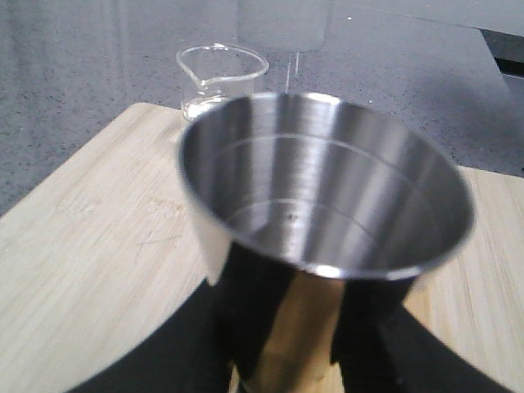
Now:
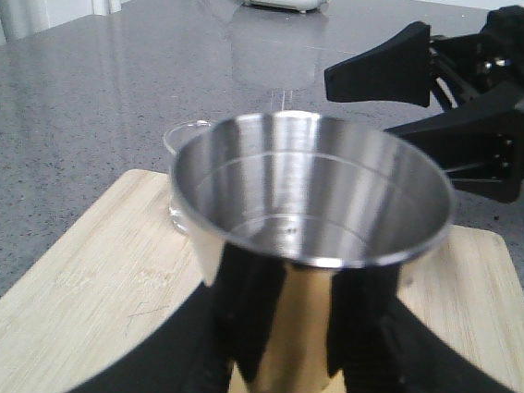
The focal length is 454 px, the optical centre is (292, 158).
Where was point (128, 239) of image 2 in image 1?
[137, 169]
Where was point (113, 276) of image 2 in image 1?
[120, 204]
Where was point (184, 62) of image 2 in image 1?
[191, 9]
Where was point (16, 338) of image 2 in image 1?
[14, 261]
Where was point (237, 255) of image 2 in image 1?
on the gripper
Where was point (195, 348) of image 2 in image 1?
on the gripper
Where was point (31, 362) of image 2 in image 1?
[31, 284]
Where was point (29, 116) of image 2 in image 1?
[27, 51]
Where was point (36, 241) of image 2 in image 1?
[36, 171]
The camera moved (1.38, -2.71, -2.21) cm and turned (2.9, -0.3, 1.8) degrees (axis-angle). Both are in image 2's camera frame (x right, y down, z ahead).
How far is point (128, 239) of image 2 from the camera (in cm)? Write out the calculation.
Match in image 1: (137, 169)
Lens distortion: small
Without the rotation = (137, 169) rotated by (-2.9, 0.3, -1.8) degrees = (140, 197)
Shift in y = 197 - 239 = -42 px
Pixels from centre = 197 - 158 = 39 px
Depth = (focal length · move down - pixels from centre · move ahead) / shift = (454 · (-2.71) - 39 · (-2.21)) / (-42) = (-1230.34 - (-86.19)) / (-42) = -1144.15 / (-42) = 27.2 cm
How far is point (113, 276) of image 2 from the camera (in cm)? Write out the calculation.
Match in image 1: (120, 204)
Lens distortion: small
Without the rotation = (120, 204) rotated by (-2.9, 0.3, -1.8) degrees = (123, 233)
Shift in y = 233 - 276 = -43 px
Pixels from centre = 233 - 158 = 75 px
Depth = (focal length · move down - pixels from centre · move ahead) / shift = (454 · (-2.71) - 75 · (-2.21)) / (-43) = (-1230.34 - (-165.75)) / (-43) = -1064.59 / (-43) = 24.8 cm
